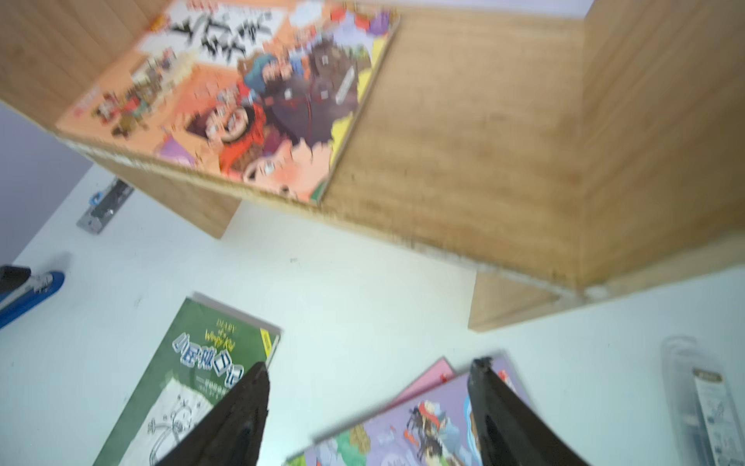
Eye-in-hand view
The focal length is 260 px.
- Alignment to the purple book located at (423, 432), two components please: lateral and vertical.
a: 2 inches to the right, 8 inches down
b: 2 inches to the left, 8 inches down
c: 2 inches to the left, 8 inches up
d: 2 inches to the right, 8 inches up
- a
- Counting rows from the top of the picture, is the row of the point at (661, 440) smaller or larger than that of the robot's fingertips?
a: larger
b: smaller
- a
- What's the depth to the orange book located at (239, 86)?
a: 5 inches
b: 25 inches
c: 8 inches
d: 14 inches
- c
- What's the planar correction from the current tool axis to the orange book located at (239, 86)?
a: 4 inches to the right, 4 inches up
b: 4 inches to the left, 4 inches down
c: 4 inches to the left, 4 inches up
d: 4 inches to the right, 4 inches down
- c
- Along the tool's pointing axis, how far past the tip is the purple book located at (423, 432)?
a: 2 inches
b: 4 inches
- b
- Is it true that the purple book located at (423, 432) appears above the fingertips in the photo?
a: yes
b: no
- b
